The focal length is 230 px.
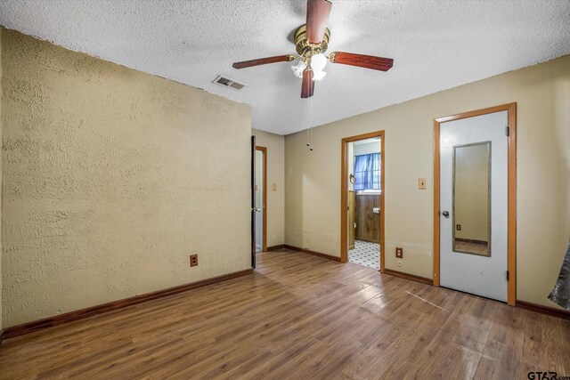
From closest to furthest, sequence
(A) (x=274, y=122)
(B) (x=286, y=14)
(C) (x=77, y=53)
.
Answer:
(B) (x=286, y=14) < (C) (x=77, y=53) < (A) (x=274, y=122)

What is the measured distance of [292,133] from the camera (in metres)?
4.92

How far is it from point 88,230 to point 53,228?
0.23m

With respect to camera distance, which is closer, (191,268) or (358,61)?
(358,61)

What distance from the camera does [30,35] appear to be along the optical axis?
6.22 feet

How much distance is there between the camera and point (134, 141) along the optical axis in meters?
2.42

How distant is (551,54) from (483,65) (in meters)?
0.51

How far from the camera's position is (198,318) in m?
2.17

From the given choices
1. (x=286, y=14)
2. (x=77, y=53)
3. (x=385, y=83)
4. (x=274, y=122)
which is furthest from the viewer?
(x=274, y=122)

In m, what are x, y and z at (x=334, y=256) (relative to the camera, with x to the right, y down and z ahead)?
(0.88, 1.19, 4.08)

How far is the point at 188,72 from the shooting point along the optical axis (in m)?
2.48

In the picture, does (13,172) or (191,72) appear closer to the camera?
(13,172)

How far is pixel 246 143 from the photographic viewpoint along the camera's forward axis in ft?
11.1

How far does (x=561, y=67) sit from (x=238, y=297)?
3.96 metres

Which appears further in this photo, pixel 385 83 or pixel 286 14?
pixel 385 83

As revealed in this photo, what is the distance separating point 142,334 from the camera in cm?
191

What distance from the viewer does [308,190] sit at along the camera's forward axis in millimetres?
4574

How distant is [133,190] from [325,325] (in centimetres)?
231

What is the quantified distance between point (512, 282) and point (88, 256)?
4201 mm

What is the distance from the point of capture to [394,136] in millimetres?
3332

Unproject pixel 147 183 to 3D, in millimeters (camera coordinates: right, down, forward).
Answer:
(-1492, -68, 2494)

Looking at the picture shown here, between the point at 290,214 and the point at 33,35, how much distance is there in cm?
415

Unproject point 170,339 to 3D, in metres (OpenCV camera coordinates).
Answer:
(-0.92, 1.20, 1.84)
